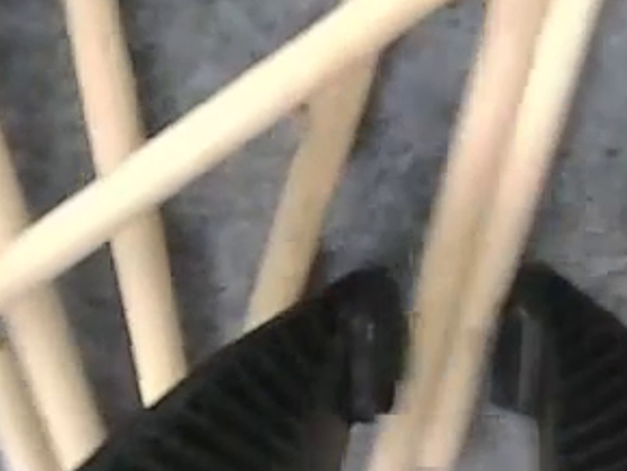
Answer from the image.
Compute the depth of the surface at (247, 124) in camera coordinates. (Unit: cm)
12.0
From the camera's point of view, which is nearer: the surface at (513, 31) or the surface at (37, 212)?
surface at (513, 31)
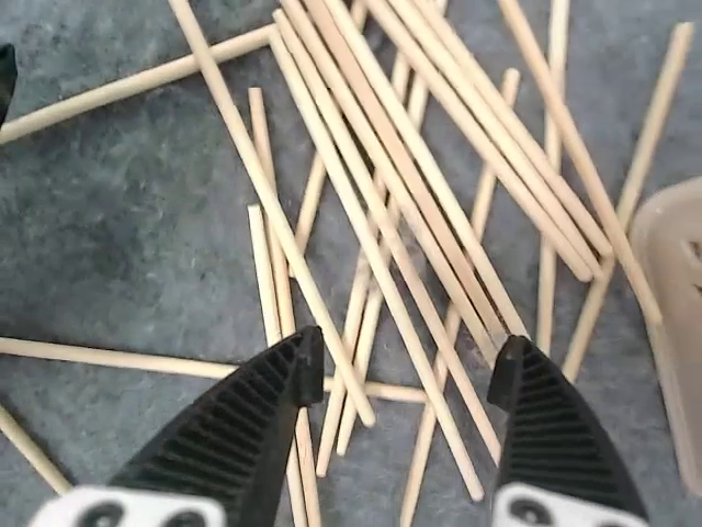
Compute the depth of the surface at (134, 60) in camera coordinates. (Unit: cm)
18.1
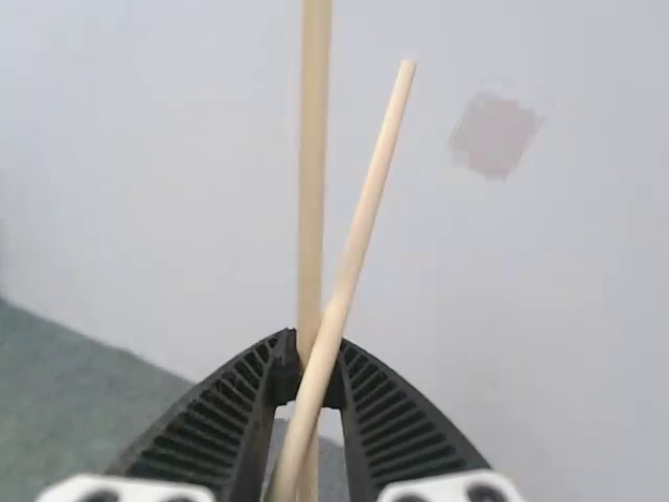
Compute the depth of the surface at (182, 159) in camera coordinates. (Unit: cm)
48.6
